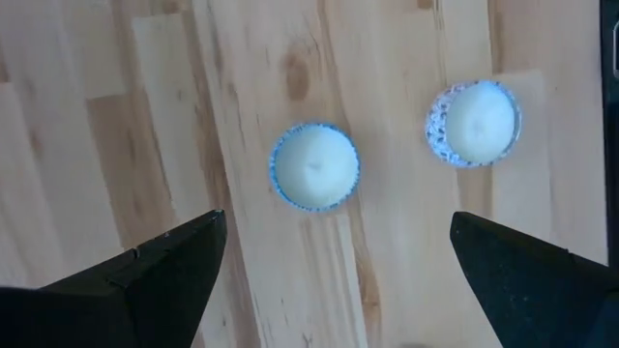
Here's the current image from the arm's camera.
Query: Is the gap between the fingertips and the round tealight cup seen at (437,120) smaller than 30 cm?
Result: yes
